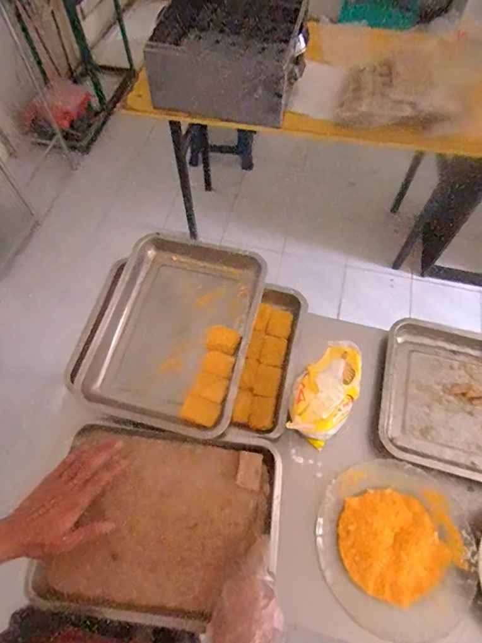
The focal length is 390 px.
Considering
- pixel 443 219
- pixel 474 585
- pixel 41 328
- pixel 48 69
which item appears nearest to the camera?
pixel 474 585

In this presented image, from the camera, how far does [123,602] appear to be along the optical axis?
544 millimetres

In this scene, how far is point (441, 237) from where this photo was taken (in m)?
1.626

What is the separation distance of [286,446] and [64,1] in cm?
249.6

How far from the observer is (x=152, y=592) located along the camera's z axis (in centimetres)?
55.0

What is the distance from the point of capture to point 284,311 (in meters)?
0.731

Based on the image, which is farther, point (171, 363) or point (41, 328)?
point (41, 328)

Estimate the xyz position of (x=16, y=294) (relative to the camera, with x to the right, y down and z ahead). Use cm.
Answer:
(-99.8, -12.2, 172.6)

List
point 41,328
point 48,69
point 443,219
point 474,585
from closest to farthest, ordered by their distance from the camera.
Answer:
point 474,585 → point 443,219 → point 41,328 → point 48,69

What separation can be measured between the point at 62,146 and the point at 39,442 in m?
1.460

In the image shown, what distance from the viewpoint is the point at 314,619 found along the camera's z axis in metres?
0.522

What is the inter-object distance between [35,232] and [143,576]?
5.865ft

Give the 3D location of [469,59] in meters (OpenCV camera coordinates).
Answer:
(0.661, -0.758, 1.124)

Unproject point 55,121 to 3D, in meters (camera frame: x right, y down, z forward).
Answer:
(-0.956, -1.030, 2.007)

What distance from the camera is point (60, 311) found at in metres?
1.807

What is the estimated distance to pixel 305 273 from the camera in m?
1.861

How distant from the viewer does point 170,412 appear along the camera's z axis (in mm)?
635

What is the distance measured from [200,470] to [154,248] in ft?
1.347

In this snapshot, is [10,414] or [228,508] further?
[10,414]

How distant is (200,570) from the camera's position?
0.559 metres

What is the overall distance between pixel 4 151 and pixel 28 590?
2.021m

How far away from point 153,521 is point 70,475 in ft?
0.465
